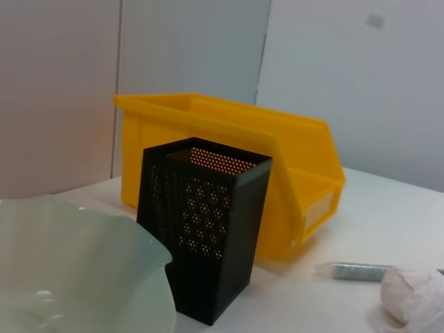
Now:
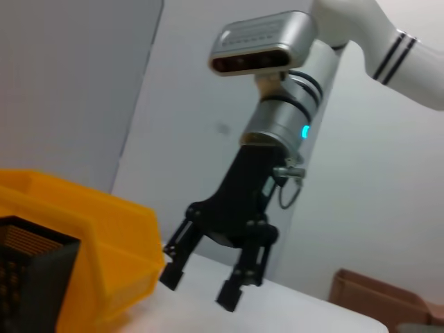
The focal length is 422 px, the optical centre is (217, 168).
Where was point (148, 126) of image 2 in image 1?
[289, 36]
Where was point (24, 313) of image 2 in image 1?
[232, 237]
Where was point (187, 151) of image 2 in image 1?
[336, 58]
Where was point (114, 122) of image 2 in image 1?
[253, 36]
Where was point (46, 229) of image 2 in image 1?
[233, 148]
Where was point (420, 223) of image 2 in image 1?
out of view
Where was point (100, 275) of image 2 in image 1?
[293, 194]
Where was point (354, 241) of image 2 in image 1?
out of view
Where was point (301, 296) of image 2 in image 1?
out of view
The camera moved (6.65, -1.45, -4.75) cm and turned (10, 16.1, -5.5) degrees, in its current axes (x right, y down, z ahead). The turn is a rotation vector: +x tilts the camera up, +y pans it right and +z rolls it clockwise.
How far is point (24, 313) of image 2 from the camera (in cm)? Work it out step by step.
Same point in image 1: (232, 237)
Lens distortion: small
With the camera's turn undone = (232, 237) rotated by (-10, -16.1, 5.5) degrees = (98, 315)
Parallax in x = 98 - 24 = 74 px
Pixels from centre = 98 - 217 = -119 px
Depth = (focal length * move right - pixels from centre * move ahead) / parallax = (422 * 6.65 - (-119) * (-4.75)) / 74 = (2806.3 - 565.25) / 74 = 2241.05 / 74 = 30.3 cm
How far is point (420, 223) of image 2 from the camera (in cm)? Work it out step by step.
Same point in image 1: out of view, so can't triangulate
Depth by eye ≈ 257.8 cm
